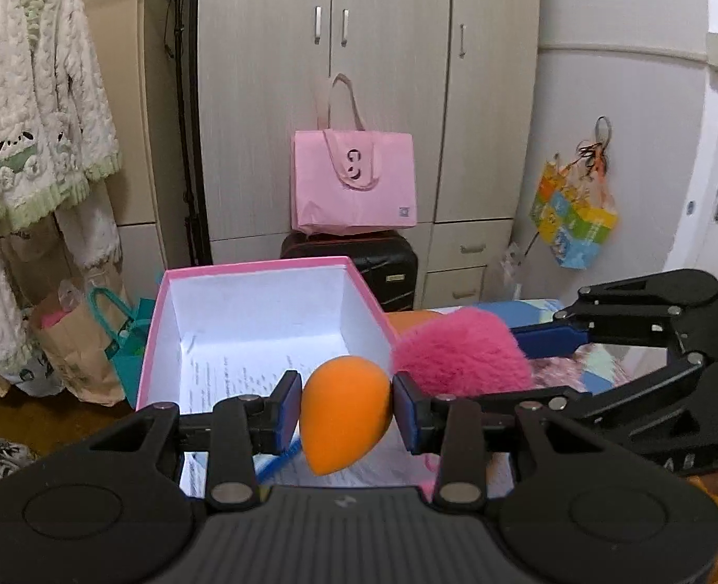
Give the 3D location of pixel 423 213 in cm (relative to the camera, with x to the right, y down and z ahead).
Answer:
(20.5, -24.6, 120.5)

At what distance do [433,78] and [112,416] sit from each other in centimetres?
143.1

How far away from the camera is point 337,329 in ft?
1.565

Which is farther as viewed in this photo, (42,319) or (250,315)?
(42,319)

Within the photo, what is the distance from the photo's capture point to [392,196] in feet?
3.222

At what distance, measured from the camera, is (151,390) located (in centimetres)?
26.1

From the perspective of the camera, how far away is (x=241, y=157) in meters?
0.949

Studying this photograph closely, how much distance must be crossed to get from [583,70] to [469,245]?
722mm

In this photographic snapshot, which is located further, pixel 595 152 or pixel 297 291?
pixel 595 152

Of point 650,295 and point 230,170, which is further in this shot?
point 230,170

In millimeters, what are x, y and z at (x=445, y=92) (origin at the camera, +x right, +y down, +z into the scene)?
(255, -579, 1010)

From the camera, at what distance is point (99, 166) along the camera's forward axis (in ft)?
2.574

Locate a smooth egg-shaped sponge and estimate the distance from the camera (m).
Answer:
(343, 416), 0.140 m

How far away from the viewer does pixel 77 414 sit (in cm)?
100.5

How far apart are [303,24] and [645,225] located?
990 mm

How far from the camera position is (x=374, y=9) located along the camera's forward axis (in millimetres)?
831

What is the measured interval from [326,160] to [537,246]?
774mm

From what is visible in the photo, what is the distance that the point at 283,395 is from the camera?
124 mm
